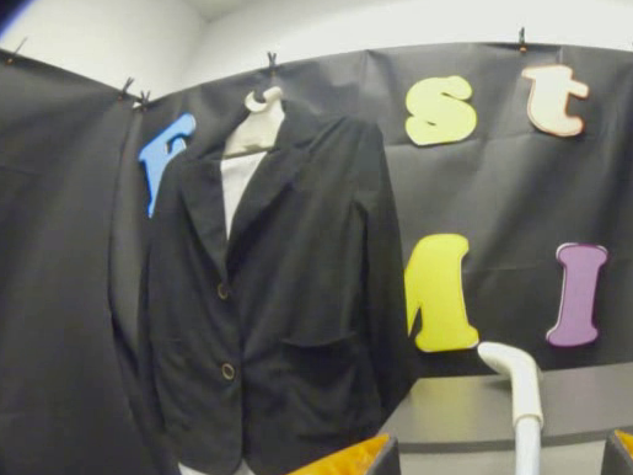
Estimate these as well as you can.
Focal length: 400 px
Question: Ranking the point at (258, 60) and the white bent nozzle near (515, 378) by distance from the camera, which comes out farther?
Answer: The farther one is the point at (258, 60).

Question: Ranking the dark jacket near (269, 304) and the grey cabinet near (595, 403) by distance from the camera, which comes out farther?
Answer: The farther one is the dark jacket.

Question: Ranking the point at (274, 352) and the point at (514, 246) by distance from the camera, which comes out farther?
Answer: The farther one is the point at (514, 246).

Question: Ranking the point at (349, 356) and the point at (527, 263) by distance from the camera, which comes out farther?
Answer: The farther one is the point at (527, 263).

Question: Ranking the point at (606, 426) and the point at (444, 91) by distance from the camera, which comes out farther?
Answer: The farther one is the point at (444, 91).

Question: Could you tell me how far apart the point at (274, 352) and the white bent nozzle near (515, 378) really are?
Answer: roughly 311 mm

Question: Calculate the distance from the dark jacket near (269, 304) to the grey cabinet near (595, 403).
Answer: Roughly 452 mm in a straight line.

